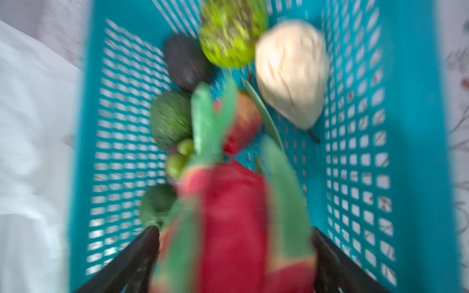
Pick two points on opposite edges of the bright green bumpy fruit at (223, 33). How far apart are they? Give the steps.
True size: about 6.0 cm
Edge pixels: (199, 33), (261, 33)
Apparent size = 261 - 199 = 62 px
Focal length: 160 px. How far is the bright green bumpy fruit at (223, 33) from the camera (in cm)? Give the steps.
Distance from the camera = focal length * true size / apparent size = 160 * 6.0 / 62 = 15.5 cm
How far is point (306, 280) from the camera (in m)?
0.070
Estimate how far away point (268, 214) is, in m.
0.083
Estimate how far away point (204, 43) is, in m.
0.165
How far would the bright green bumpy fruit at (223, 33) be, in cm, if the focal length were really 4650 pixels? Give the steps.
Distance from the camera = focal length * true size / apparent size = 4650 * 6.0 / 62 = 450.0 cm
